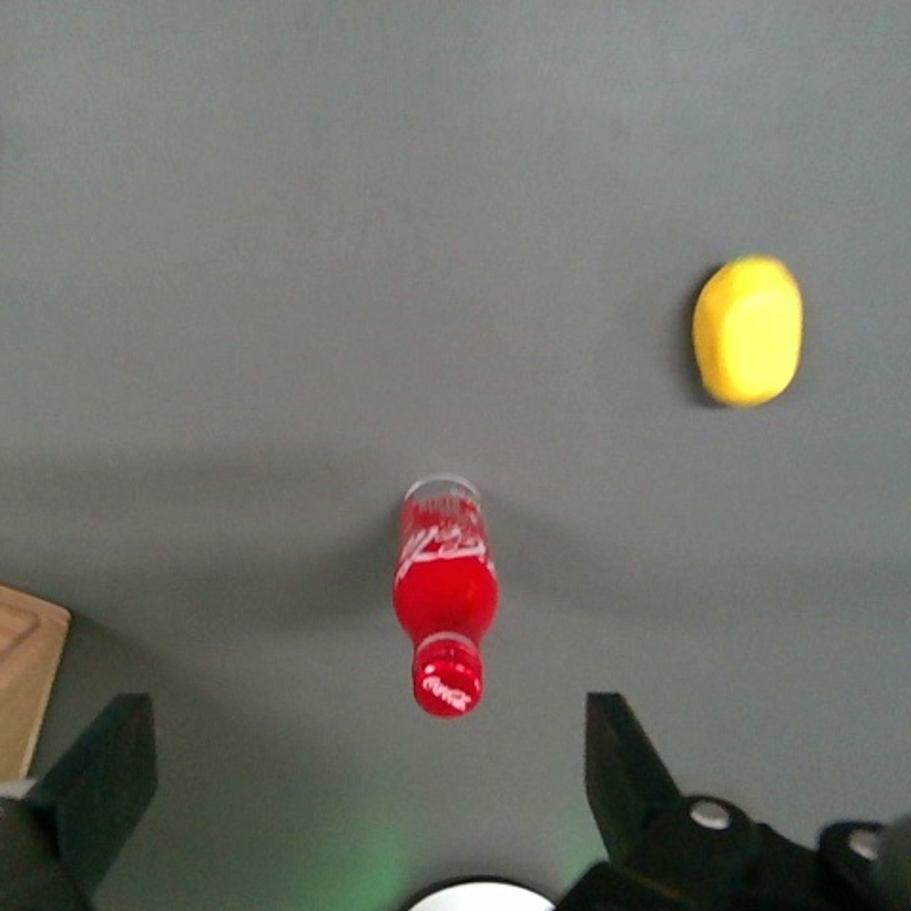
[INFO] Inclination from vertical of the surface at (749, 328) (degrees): 83°
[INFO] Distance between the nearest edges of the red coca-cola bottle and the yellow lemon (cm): 14cm
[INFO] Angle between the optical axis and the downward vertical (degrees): 17°
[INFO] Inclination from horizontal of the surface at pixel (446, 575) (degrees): 70°
